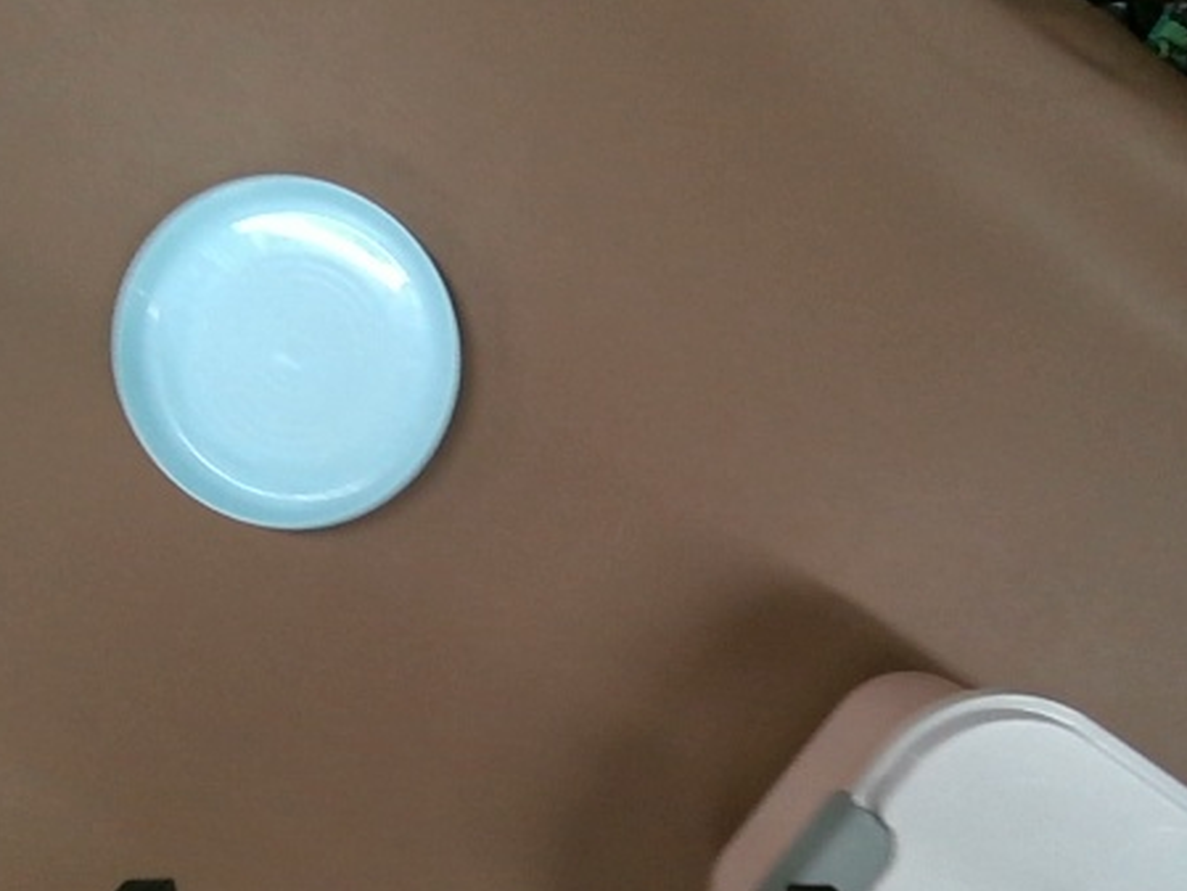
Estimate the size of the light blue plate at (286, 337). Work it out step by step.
Real size ≈ 18.6 cm
Opposite edges: (286, 178), (286, 527)
Size in pixels = 527 - 178 = 349 px
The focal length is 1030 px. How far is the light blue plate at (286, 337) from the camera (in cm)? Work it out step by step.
Depth = focal length × real size / size in pixels = 1030 × 18.6 / 349 = 54.9 cm
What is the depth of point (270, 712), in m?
0.597
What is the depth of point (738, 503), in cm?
57.6
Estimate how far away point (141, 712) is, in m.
0.598
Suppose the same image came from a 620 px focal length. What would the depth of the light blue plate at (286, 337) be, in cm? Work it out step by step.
Depth = focal length × real size / size in pixels = 620 × 18.6 / 349 = 33.0 cm
